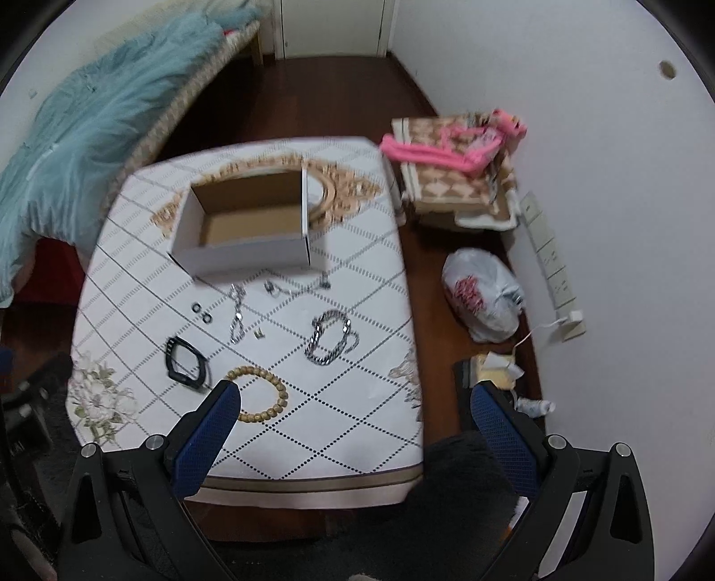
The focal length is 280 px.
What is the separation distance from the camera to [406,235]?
93.7 cm

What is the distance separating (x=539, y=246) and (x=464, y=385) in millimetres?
471

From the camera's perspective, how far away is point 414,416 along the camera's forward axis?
0.309 meters

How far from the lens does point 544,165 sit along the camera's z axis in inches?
22.60

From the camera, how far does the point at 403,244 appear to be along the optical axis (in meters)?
0.923

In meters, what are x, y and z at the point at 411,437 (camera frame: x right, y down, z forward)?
(0.067, 0.159, 0.299)

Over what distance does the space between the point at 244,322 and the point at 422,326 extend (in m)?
0.599

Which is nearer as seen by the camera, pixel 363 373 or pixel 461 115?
pixel 363 373

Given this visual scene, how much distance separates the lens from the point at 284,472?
0.896 ft

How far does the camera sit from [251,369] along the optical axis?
1.018ft

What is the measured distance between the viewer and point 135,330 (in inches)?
12.39

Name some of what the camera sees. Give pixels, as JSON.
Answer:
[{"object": "thin chain", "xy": [237, 320]}]

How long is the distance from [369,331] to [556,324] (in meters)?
0.622

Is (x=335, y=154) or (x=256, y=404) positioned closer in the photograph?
(x=256, y=404)

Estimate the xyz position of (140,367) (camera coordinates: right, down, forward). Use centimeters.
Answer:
(-30.5, 9.0, 29.8)

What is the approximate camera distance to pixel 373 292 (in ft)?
1.191

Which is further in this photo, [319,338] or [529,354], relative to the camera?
[529,354]

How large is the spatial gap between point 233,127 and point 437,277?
50.70 inches
